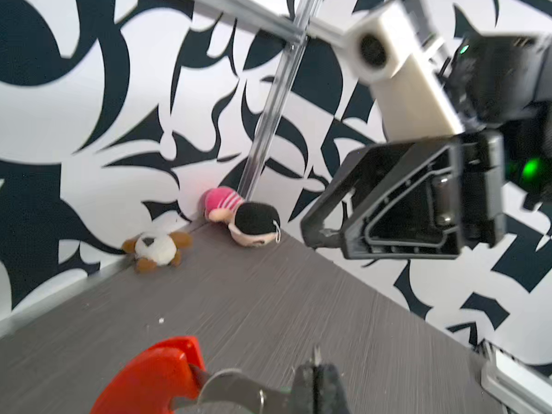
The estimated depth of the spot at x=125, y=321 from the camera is 47 centimeters.
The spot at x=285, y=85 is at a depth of 77 centimeters.
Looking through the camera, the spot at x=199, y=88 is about 56 centimeters away.
